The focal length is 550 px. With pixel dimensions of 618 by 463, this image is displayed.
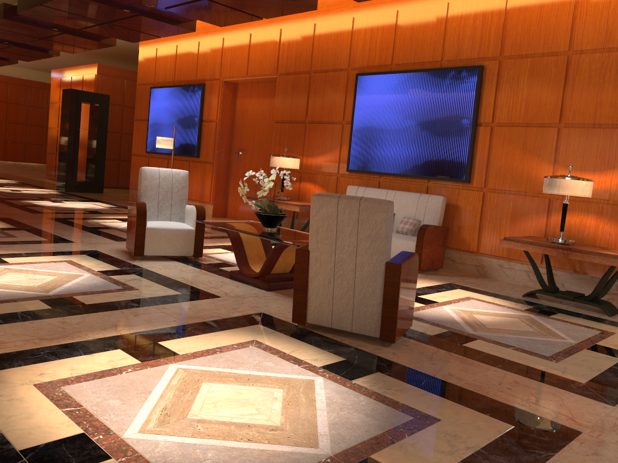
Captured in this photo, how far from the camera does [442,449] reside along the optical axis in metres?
2.35

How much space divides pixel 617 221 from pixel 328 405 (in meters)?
4.52

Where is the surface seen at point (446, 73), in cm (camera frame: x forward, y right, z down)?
(708, 177, -204)

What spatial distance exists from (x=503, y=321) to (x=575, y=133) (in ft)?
8.63

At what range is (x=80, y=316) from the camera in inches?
145

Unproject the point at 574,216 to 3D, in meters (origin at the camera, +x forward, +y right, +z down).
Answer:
(6.09, 2.91, -0.16)

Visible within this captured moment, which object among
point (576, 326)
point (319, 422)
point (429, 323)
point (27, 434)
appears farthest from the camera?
point (576, 326)

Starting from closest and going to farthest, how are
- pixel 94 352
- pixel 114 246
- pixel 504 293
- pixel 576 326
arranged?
pixel 94 352
pixel 576 326
pixel 504 293
pixel 114 246

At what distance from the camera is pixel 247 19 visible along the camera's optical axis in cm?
833

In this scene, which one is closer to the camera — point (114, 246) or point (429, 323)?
point (429, 323)

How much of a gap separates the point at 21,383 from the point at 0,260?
301 centimetres

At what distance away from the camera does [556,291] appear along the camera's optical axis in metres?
5.78

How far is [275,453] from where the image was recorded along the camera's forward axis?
2.18 metres

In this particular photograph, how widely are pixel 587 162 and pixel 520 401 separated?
393cm

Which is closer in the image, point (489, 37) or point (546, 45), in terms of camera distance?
point (546, 45)

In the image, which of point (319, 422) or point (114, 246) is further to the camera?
point (114, 246)

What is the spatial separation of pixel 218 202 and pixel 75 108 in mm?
5207

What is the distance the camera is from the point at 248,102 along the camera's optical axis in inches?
412

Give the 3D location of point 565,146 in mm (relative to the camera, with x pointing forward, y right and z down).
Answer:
(6133, 2849, -942)

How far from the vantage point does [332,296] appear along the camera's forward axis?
3.73 m

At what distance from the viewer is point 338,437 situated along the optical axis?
2.36 meters

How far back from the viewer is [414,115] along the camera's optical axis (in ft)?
24.3

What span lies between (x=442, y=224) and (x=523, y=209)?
108 centimetres
